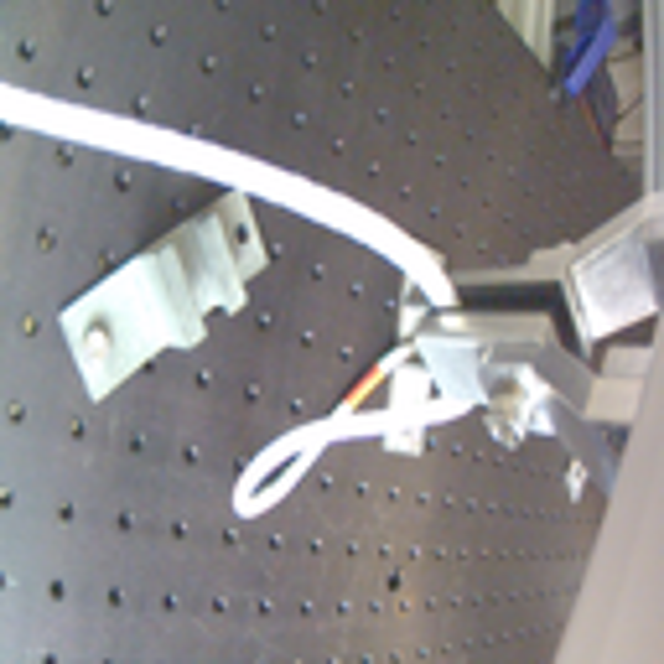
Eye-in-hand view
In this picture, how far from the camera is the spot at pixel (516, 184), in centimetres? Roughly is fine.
37 centimetres
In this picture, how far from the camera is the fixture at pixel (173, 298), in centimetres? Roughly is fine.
19 centimetres
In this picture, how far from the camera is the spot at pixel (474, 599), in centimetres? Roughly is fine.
35 centimetres
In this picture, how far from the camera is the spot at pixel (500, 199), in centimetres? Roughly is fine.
35 centimetres
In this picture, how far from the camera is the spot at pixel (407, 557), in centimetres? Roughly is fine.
30 centimetres
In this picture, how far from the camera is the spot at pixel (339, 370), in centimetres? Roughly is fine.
27 centimetres
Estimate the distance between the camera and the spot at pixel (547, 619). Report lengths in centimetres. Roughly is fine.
42 centimetres
